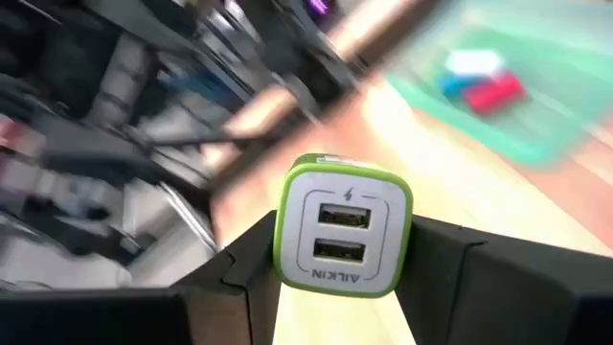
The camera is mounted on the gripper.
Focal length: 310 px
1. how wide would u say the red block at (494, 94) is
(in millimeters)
approx. 40 millimeters
